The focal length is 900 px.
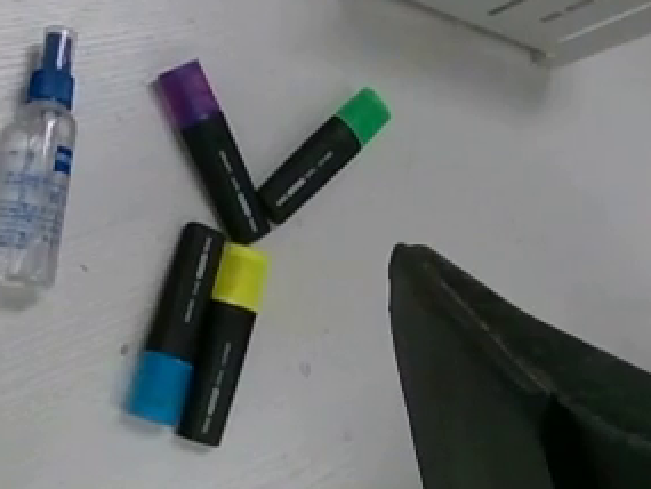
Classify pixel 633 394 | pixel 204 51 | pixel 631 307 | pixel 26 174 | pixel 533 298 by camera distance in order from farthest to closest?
pixel 631 307
pixel 533 298
pixel 204 51
pixel 26 174
pixel 633 394

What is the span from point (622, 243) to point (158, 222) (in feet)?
1.180

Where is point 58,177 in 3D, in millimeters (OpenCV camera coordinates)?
(-128, -32, 417)

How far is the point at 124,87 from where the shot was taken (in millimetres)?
471

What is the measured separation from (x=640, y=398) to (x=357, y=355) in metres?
0.450

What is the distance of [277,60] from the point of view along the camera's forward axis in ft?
1.731

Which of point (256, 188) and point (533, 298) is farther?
point (533, 298)

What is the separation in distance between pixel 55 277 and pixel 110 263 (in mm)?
30

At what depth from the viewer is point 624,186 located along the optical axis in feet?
2.233

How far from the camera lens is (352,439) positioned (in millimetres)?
525

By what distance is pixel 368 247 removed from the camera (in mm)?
547

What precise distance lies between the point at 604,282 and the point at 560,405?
1.960 ft

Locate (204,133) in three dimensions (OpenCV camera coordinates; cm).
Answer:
(-6.6, -6.0, 47.7)

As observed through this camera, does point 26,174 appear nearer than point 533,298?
Yes

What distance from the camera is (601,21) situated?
0.577 m

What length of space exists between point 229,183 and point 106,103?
0.079 m

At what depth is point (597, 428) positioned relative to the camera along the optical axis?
0.246 ft

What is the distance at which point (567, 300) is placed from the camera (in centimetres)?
63.3

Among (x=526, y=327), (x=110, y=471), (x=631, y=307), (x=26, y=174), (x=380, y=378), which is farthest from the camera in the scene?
(x=631, y=307)

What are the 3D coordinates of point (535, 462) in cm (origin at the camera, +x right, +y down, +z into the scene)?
(1.9, 1.9, 8.4)

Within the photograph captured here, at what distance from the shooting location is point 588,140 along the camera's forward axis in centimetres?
66.6

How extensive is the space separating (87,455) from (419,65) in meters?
0.320

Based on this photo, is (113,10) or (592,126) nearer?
(113,10)
